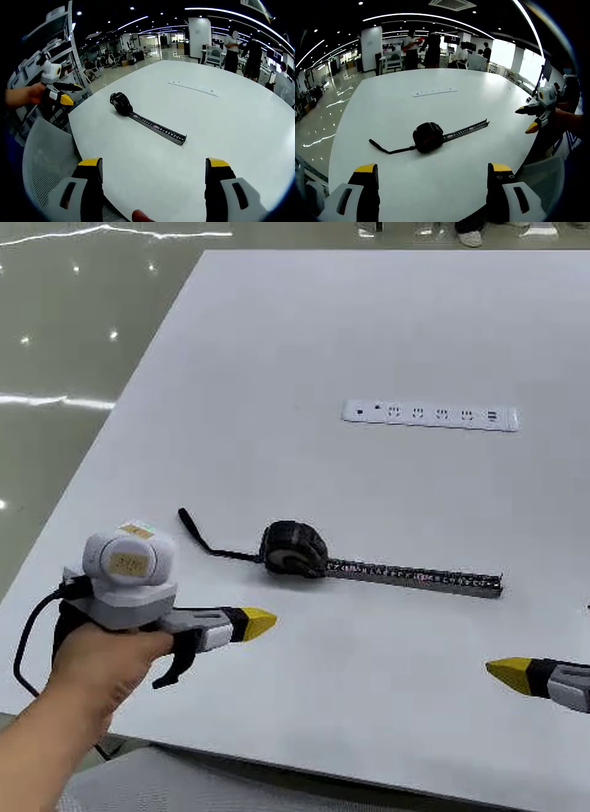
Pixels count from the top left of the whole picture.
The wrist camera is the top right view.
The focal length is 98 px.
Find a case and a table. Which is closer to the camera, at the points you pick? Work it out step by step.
Case: at (428, 137), depth ≈ 25.8 cm
Table: at (419, 106), depth ≈ 45.4 cm
Comparison: 25.8 < 45.4
Closer: case
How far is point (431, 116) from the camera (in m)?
0.411
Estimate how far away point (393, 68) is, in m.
2.570
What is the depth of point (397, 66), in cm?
256.4
